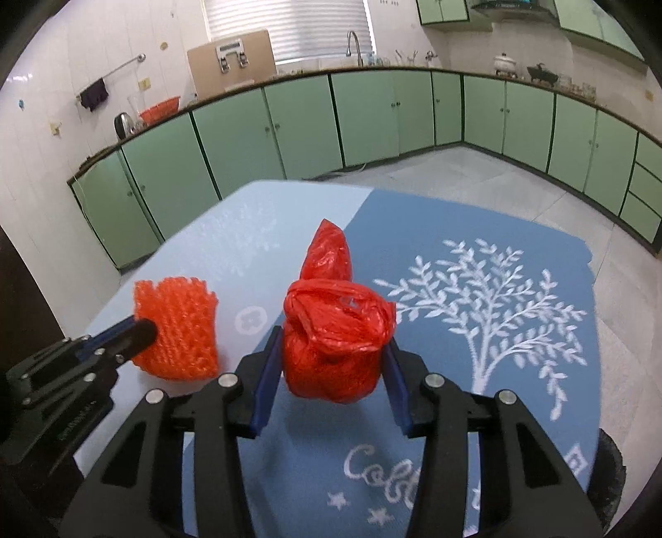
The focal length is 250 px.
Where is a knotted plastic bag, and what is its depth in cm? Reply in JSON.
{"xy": [339, 325], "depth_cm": 9.7}
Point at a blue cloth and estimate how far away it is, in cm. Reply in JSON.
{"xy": [327, 469], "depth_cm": 11.9}
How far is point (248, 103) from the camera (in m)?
1.159
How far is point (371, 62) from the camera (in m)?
1.668
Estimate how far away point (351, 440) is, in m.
0.133
